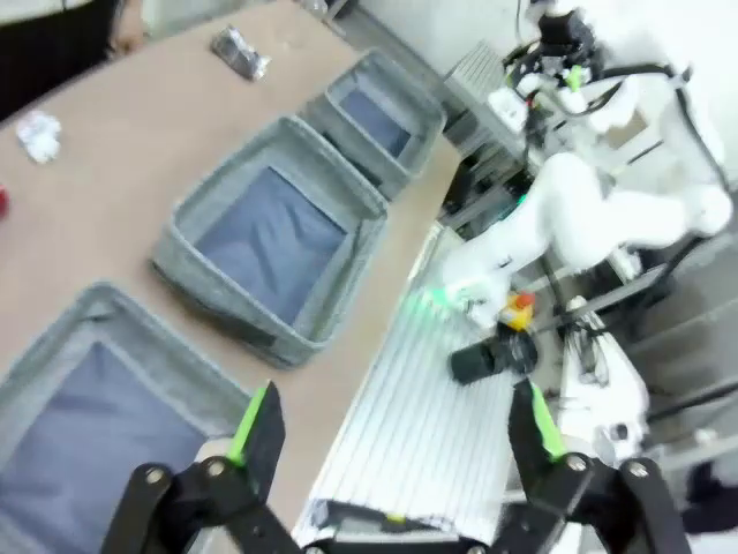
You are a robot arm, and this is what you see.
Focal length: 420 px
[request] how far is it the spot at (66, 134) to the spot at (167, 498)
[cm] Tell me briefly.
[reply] The 3D distance between the spot at (66, 134) and the spot at (167, 498) comes to 53.5 centimetres.
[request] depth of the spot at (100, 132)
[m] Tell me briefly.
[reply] The spot at (100, 132) has a depth from the camera of 0.443 metres.
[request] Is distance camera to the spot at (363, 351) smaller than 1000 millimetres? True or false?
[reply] true
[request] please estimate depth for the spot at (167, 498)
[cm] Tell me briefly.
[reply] The spot at (167, 498) has a depth from the camera of 8.2 centimetres.
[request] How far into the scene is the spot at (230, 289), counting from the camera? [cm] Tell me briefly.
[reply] The camera sees the spot at (230, 289) at a depth of 39.6 centimetres.
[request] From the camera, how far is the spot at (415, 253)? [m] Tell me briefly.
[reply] From where the picture was taken, the spot at (415, 253) is about 0.732 metres away.
